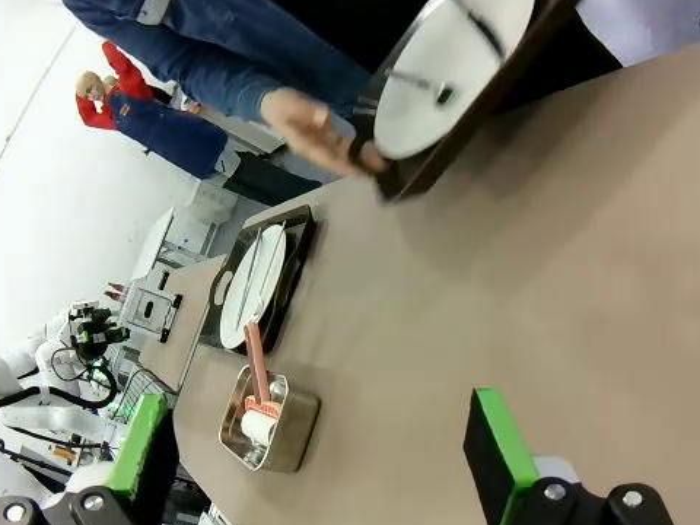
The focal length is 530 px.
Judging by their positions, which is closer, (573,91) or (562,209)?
(562,209)

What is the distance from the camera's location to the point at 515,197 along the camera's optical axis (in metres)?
0.512

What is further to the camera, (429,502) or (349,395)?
(349,395)

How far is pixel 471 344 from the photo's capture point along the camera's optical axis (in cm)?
48.2

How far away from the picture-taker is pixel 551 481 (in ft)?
0.314

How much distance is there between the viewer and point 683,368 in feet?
0.980

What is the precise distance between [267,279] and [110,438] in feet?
4.958

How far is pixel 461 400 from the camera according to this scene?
0.462m

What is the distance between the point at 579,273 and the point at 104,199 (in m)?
5.136

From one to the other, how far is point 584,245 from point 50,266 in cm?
512.4

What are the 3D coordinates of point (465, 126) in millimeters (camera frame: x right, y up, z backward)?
(106, 123, -463)

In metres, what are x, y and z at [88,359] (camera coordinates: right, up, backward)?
(-0.641, -0.239, -1.179)

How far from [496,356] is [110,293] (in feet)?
16.311

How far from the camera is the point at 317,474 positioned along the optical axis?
59.7cm

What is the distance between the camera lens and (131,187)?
493.7 centimetres

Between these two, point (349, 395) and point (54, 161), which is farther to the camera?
point (54, 161)

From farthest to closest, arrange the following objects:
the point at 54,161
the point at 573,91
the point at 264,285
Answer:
the point at 54,161, the point at 264,285, the point at 573,91

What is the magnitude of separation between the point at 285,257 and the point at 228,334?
0.715ft

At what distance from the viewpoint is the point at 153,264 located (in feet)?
13.764

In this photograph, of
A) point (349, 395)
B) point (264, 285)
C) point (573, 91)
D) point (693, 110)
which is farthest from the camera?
point (264, 285)

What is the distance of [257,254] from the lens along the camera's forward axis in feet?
3.464

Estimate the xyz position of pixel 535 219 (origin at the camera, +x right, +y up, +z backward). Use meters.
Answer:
(0.175, 0.040, -0.476)

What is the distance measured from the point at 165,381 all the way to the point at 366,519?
193.1 centimetres
